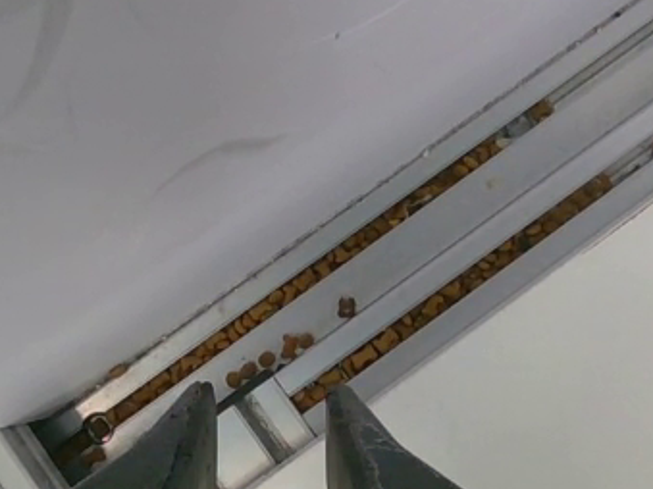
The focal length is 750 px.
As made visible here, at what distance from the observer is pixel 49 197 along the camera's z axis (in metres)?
0.131

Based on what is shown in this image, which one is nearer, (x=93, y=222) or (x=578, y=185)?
(x=93, y=222)

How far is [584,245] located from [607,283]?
0.016 metres

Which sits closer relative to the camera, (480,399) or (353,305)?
(480,399)

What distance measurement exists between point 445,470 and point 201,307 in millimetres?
121

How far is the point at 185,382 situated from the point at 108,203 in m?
0.175

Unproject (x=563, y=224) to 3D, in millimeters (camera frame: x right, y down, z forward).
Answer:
(91, -7, 298)

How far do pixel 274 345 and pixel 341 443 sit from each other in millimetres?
204

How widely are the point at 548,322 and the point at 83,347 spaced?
0.543 feet

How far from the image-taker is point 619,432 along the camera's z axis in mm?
272

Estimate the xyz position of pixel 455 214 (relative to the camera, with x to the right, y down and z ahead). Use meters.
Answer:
(0.055, -0.012, 0.327)

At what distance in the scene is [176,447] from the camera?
4.13 inches

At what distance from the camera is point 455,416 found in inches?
10.65

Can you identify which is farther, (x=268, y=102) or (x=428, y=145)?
(x=428, y=145)

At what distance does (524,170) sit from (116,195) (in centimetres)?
22.2

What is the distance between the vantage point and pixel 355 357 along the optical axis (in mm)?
288

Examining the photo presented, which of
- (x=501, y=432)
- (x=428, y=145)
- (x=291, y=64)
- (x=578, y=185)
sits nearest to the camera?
(x=291, y=64)

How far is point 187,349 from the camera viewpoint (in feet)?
1.031

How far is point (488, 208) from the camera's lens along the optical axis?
0.325m

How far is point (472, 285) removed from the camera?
294mm

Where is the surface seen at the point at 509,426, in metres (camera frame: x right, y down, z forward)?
(0.066, 0.066, 0.271)

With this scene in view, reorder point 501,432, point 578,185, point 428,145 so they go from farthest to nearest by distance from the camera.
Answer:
point 428,145, point 578,185, point 501,432

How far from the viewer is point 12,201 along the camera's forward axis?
12.3 cm
